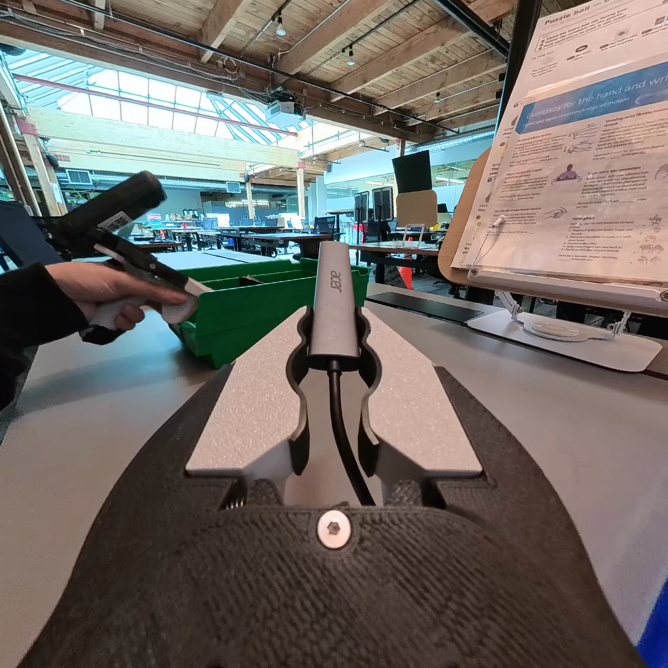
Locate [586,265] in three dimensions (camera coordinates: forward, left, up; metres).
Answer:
(0.331, -0.298, 0.081)

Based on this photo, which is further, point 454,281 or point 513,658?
point 454,281

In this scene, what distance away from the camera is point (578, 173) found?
1.192ft

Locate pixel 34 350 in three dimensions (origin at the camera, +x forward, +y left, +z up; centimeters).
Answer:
(48.7, 51.9, -2.8)

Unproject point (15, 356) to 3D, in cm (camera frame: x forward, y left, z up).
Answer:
(26.9, 30.5, -2.2)

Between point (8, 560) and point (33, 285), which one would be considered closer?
point (8, 560)

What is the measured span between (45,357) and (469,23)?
16.218ft

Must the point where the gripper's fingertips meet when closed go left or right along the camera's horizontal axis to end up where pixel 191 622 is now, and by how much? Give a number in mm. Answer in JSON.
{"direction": "left", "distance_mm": 20}

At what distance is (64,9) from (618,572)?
19.828ft

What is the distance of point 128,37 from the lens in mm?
3759

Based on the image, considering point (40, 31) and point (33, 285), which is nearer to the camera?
point (33, 285)

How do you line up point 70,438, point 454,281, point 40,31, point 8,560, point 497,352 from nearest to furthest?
point 8,560
point 70,438
point 497,352
point 454,281
point 40,31

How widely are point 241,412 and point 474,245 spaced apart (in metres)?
0.453

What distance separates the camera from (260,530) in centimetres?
4.9

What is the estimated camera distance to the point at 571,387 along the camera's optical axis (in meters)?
0.315

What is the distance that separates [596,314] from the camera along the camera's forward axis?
5.289ft

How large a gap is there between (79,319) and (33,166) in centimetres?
713.8

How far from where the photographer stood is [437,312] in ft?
1.885

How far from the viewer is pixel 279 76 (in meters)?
4.800

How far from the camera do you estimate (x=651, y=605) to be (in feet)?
0.443

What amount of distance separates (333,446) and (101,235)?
1.042 feet

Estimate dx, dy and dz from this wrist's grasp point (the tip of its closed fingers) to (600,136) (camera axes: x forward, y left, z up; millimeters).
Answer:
(203, -338, 236)

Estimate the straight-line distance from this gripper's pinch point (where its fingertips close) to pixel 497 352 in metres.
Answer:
0.344

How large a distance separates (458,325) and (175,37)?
521.4 cm

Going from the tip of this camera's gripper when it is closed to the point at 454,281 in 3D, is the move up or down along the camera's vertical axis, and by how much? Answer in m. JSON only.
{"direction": "up", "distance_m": 0.069}

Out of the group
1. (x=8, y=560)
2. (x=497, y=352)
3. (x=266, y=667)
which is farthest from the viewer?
(x=497, y=352)

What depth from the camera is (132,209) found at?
31.8 centimetres
